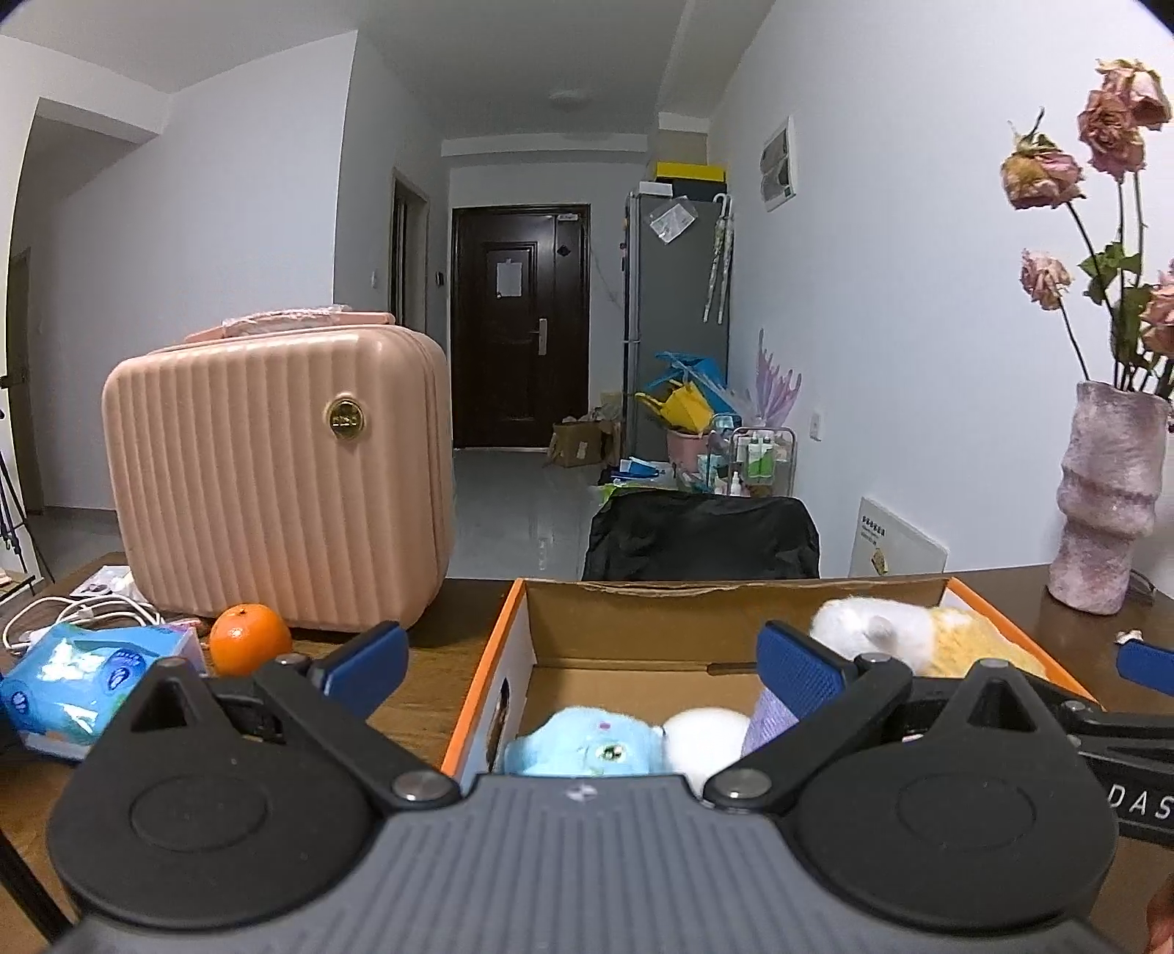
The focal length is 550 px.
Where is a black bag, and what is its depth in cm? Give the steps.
Pixel: (650, 534)
Opposite edges: (591, 535), (817, 535)
Size in the image = 817 − 591 = 226 px
Physical size ≈ 49.2 cm
Distance from the camera = focal length × physical size / size in the image = 550 × 49.2 / 226 = 119.7 cm
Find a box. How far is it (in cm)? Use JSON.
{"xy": [646, 650], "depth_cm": 37.2}
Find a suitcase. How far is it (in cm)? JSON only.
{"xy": [283, 468], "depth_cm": 34.7}
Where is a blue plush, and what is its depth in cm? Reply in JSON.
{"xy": [580, 740], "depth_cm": 24.7}
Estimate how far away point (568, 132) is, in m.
3.729
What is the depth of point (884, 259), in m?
1.195
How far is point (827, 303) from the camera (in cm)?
159.0
